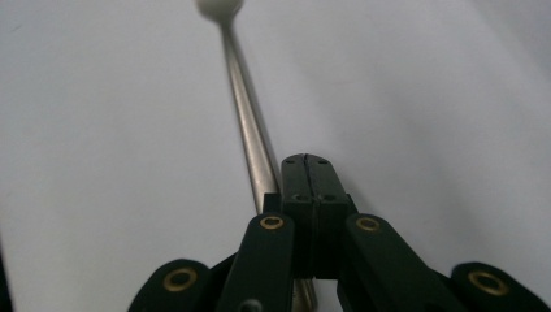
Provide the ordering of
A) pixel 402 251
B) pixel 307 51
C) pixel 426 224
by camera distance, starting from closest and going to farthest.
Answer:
pixel 402 251, pixel 426 224, pixel 307 51

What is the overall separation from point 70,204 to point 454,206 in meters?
0.153

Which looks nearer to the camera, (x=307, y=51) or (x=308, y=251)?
(x=308, y=251)

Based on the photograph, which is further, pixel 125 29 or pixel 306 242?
pixel 125 29

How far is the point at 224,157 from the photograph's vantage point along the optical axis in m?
0.117

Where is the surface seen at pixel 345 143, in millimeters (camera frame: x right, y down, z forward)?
(28, -5, 113)

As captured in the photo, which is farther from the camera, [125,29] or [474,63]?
[125,29]

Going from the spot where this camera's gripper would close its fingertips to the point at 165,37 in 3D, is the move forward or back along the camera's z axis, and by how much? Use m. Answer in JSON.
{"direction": "forward", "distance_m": 0.022}

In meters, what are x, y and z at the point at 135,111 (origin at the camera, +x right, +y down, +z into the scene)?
(-0.062, -0.020, 0.126)

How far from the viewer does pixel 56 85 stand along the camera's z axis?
134 millimetres

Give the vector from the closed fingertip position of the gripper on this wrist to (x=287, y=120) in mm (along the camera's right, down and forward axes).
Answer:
(-3, -21, 6)

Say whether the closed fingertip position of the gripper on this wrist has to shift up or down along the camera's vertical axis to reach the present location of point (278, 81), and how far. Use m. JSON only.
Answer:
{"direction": "up", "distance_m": 0.039}

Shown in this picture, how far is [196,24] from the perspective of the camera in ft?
0.439

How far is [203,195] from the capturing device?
114mm

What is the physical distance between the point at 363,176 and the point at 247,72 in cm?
6.6

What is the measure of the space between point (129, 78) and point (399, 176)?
12.6 centimetres

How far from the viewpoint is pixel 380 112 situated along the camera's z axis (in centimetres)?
11.5

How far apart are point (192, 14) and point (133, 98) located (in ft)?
0.161

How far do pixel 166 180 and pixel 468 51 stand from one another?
136 mm

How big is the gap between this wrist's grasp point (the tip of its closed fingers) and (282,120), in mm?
23

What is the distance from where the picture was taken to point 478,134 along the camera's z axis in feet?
0.356

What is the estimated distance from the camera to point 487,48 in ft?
0.380

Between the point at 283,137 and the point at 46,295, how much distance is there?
0.113 metres

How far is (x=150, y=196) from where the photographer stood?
11.6cm

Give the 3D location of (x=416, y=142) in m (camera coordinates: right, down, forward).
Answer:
(0.055, -0.005, 0.110)

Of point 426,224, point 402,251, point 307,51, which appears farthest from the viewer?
point 307,51

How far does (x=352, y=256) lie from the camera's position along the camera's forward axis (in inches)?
2.46
